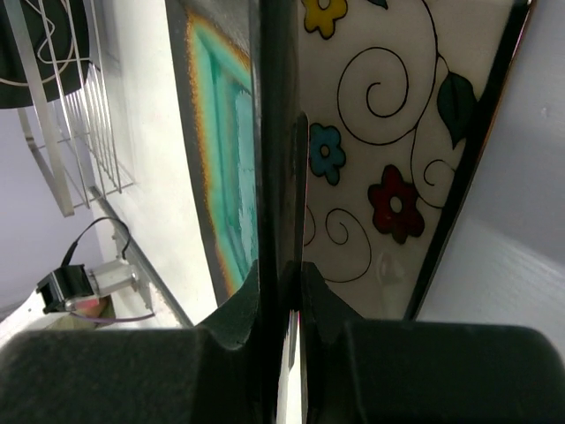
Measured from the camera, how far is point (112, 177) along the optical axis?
692mm

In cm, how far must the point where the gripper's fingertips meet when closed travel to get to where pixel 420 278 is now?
7.5

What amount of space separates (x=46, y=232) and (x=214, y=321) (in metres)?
1.005

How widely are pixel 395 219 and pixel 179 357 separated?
16.0cm

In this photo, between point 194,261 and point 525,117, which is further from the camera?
point 194,261

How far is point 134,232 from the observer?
68.6 cm

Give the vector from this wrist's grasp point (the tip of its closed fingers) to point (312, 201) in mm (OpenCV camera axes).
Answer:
(19, -32, 80)

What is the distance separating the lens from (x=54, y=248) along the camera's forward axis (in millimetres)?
922

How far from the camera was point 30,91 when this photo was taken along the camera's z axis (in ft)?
1.344

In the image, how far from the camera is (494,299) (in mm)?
163

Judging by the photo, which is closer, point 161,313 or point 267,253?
point 267,253

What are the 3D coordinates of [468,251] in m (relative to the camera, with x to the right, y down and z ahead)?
(0.088, 0.018, 0.167)

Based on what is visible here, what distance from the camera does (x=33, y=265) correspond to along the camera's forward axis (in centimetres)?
90.9

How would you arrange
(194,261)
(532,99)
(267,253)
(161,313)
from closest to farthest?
(267,253), (532,99), (194,261), (161,313)

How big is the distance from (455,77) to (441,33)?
0.019m

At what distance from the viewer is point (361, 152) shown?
18.7 cm

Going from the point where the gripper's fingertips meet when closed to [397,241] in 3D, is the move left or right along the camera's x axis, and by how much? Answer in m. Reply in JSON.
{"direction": "right", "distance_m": 0.060}

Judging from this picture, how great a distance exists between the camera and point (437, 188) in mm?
154

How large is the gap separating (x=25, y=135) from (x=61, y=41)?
375mm

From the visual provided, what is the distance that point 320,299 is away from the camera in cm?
9.8

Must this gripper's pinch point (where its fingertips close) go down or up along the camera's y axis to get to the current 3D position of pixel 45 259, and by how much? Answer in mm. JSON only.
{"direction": "down", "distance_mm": 97}

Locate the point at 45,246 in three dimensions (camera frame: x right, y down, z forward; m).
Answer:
(-0.636, 0.085, 0.905)

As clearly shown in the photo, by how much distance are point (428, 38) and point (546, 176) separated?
0.073 meters

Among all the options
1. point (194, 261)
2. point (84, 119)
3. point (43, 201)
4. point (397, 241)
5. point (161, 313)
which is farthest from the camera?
point (43, 201)

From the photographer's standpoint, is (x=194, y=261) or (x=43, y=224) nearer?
(x=194, y=261)

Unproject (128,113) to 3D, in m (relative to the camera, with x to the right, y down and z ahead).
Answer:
(-0.234, -0.149, 0.510)
